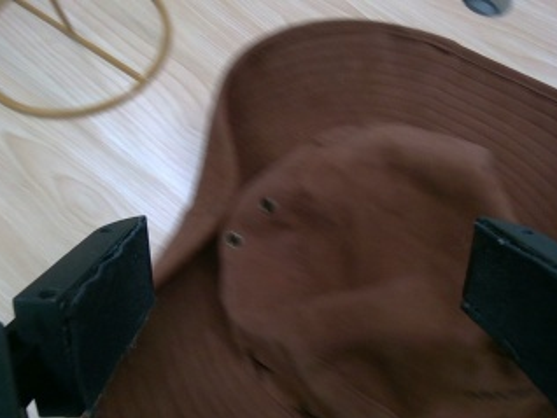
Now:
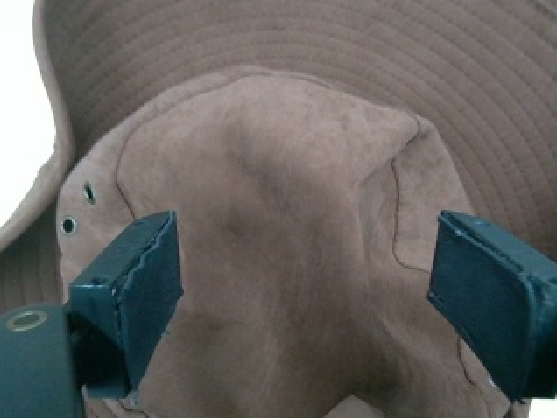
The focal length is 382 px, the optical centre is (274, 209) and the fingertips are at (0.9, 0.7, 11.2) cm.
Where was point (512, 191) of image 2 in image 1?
[548, 221]
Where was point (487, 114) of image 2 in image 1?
[515, 167]
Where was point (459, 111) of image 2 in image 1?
[495, 166]
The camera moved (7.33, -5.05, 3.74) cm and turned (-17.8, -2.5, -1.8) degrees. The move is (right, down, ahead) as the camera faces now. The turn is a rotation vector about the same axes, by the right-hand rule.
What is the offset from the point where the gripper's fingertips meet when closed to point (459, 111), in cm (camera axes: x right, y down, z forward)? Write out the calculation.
Same point in image 1: (495, 166)
Lens distortion: small
Corrected for the turn = (495, 166) rotated by (17.8, 2.5, 1.8) degrees = (542, 42)
Shift in x = 542 - 459 = 83 px
Pixels from centre = 542 - 274 = 268 px
Depth = (focal length * move right - pixels from centre * move ahead) / shift = (382 * 7.33 - 268 * 3.74) / 83 = (2800.06 - 1002.32) / 83 = 1797.74 / 83 = 21.7 cm
Right of the camera = (x - centre x) * depth / focal length = (459 - 274) * 21.7 / 382 = 10.5 cm
Down from the camera = (y - centre y) * depth / focal length = (111 - 209) * 21.7 / 382 = -5.6 cm
Offset = (right, down, depth) - fingertips = (10.5, -5.6, 21.7) - (0.9, 0.7, 11.2) = (9.6, -6.3, 10.5) cm
If I closed now, would that point be between the fingertips? no
